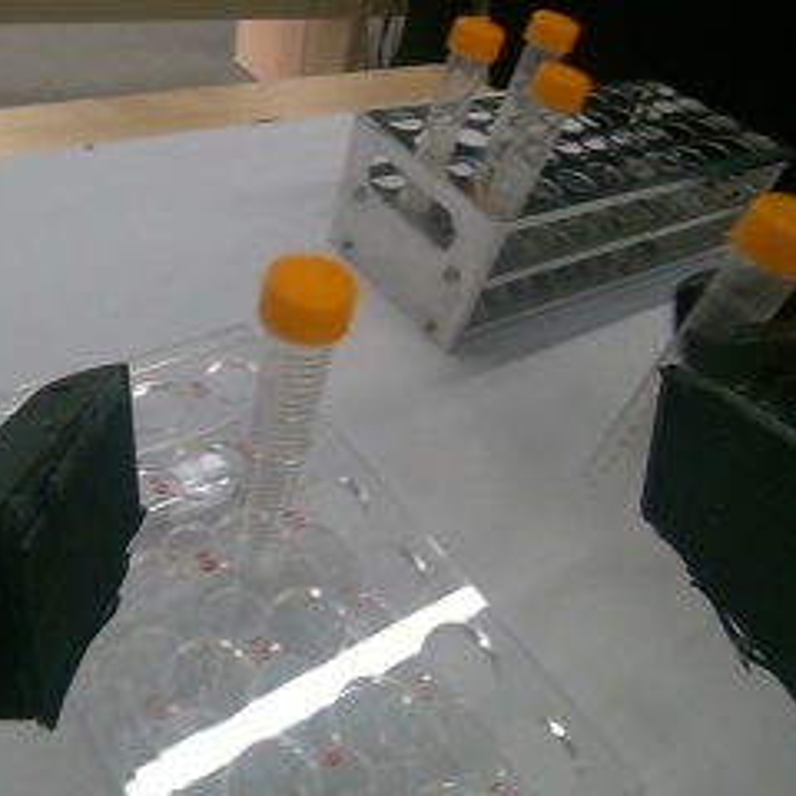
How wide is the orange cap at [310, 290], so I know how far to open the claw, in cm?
roughly 2.0 centimeters

